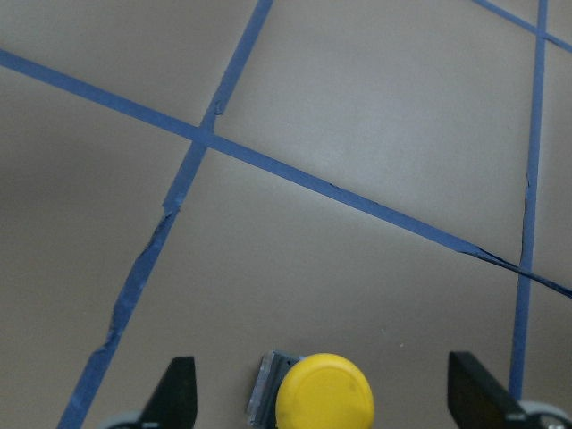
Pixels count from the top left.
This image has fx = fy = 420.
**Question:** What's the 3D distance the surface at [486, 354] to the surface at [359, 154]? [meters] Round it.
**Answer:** 0.15 m.

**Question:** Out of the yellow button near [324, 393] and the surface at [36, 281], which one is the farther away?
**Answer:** The surface at [36, 281].

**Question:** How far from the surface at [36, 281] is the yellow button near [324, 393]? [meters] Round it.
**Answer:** 0.16 m.

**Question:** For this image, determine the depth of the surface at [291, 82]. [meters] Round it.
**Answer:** 0.29 m.

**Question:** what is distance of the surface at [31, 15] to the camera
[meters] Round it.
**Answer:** 0.25 m.

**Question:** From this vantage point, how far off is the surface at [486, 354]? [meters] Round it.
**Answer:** 0.27 m.

